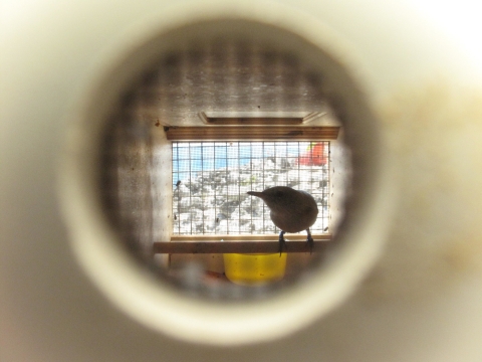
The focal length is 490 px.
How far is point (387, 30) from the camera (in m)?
0.322
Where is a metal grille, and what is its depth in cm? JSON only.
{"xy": [237, 175], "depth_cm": 79.1}
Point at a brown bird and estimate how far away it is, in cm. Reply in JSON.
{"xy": [289, 211], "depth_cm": 60.8}
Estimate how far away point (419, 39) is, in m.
0.323
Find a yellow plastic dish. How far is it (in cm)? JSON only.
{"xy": [254, 267], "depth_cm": 72.2}
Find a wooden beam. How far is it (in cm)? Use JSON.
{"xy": [235, 246], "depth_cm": 55.0}
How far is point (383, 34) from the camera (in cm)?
32.3
